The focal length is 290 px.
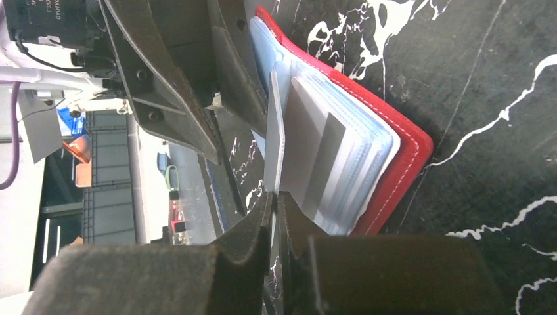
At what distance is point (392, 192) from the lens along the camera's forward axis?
113 millimetres

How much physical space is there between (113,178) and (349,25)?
2.66m

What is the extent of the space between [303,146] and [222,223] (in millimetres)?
291

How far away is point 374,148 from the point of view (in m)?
0.11

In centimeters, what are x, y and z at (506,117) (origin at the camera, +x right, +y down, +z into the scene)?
(6.7, -1.3, 8.4)

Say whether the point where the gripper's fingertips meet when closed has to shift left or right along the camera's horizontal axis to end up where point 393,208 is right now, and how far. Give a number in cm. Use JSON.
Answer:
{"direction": "right", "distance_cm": 5.0}

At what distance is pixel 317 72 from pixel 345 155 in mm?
46

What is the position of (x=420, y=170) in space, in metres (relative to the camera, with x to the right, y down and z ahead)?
(0.053, 0.004, 0.108)

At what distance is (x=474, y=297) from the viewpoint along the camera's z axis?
0.096 ft

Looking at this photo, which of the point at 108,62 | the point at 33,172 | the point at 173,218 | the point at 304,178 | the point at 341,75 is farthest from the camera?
the point at 33,172

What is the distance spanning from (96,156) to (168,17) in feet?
8.76

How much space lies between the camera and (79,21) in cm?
21.2

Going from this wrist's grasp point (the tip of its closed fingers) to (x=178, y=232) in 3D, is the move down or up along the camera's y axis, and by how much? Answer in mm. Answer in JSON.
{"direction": "down", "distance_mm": 197}

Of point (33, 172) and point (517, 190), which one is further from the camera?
point (33, 172)

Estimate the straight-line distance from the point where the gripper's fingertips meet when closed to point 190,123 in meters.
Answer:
0.07

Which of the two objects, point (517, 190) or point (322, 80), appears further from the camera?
point (322, 80)

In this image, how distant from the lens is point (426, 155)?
10.3cm

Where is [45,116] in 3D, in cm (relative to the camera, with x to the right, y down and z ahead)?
(-84.4, -15.9, 101.8)

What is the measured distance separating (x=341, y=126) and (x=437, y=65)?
4.4cm

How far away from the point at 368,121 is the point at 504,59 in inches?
1.87

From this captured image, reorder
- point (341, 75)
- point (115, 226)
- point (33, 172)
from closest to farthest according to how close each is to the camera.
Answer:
point (341, 75) → point (115, 226) → point (33, 172)

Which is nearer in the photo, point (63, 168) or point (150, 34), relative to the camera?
point (150, 34)

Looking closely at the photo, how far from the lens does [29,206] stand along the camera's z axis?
2311 millimetres

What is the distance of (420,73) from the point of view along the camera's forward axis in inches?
4.23

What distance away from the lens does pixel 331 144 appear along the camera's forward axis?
0.14m

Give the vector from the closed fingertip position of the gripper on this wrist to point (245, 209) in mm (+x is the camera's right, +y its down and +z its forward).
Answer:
(-35, 35, 164)

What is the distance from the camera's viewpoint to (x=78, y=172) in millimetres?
2310
